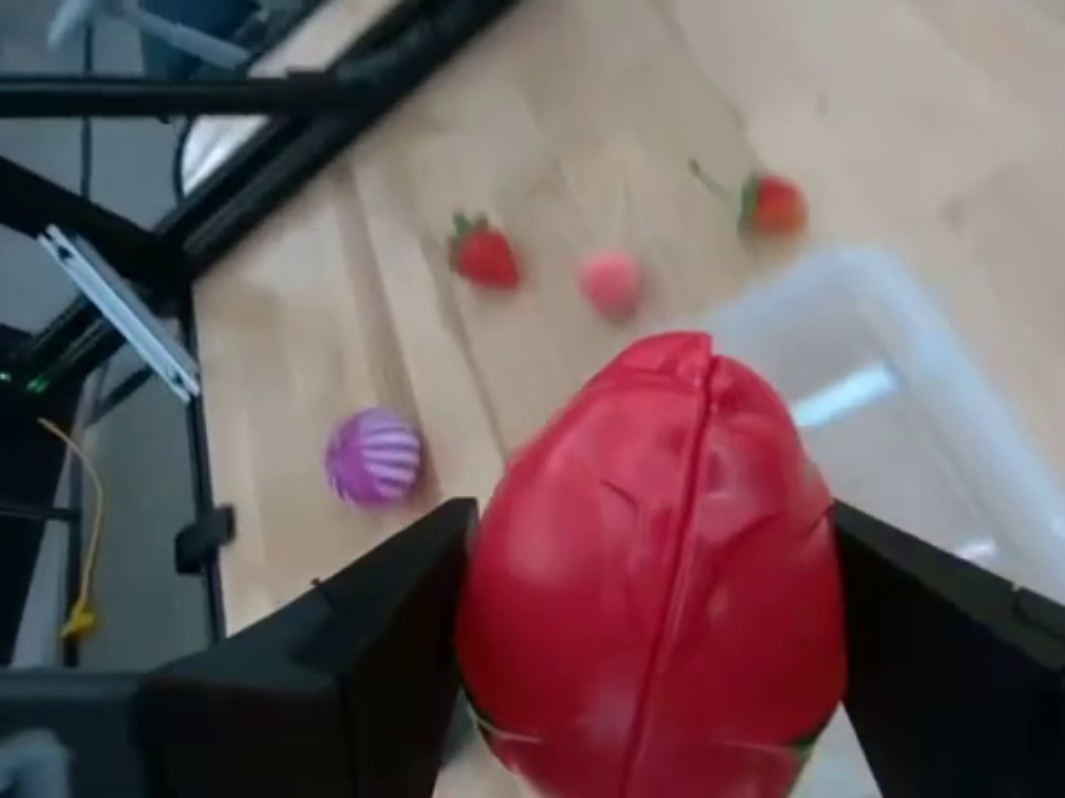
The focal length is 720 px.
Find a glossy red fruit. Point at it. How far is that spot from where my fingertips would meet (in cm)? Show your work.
Where the fingertips would meet: pixel (636, 524), depth ≈ 10.9 cm
Glossy red fruit: pixel (655, 570), depth ≈ 7.0 cm
Ahead = object depth - fingertip depth = 7.0 - 10.9 = -3.9 cm
Right of the fingertips ≈ -0.2 cm
Down from the fingertips ≈ -0.2 cm
Total distance = sqrt(ahead^2 + right^2 + down^2) = sqrt((-3.9)^2 + (-0.2)^2 + (-0.2)^2) = 3.9 cm
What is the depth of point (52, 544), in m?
2.04
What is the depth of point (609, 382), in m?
0.08
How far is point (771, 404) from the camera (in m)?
0.08
